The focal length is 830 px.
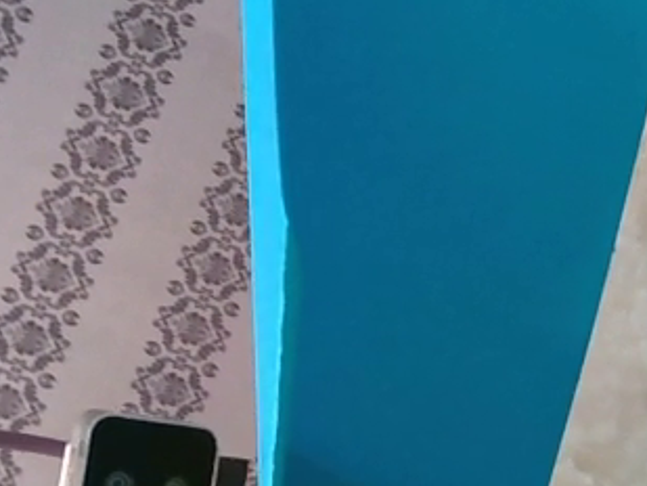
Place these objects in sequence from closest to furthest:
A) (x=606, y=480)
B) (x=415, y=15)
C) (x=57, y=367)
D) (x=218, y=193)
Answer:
(x=415, y=15) → (x=606, y=480) → (x=57, y=367) → (x=218, y=193)

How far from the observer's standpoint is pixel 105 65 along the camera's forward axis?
785 mm

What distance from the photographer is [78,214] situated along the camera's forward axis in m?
0.758

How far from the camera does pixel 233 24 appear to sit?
822 mm

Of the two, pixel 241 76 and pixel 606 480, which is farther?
pixel 241 76

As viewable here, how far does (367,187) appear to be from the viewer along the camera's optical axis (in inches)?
3.33

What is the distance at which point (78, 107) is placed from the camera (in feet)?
2.532

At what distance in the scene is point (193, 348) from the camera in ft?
2.512

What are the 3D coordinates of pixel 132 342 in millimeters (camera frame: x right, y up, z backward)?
(-177, -92, -753)

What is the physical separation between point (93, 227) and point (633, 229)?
0.466 meters

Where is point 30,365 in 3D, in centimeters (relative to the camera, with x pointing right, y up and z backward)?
(-26.7, -11.1, -72.5)

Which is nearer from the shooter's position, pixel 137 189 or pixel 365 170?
pixel 365 170

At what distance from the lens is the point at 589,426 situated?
1.595 ft

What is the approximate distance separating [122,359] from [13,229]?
0.154 meters

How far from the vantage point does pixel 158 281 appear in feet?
2.517

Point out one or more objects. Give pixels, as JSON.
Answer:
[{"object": "paper", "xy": [453, 185]}]

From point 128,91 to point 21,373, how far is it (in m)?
0.282

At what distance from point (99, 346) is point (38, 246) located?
0.107 m
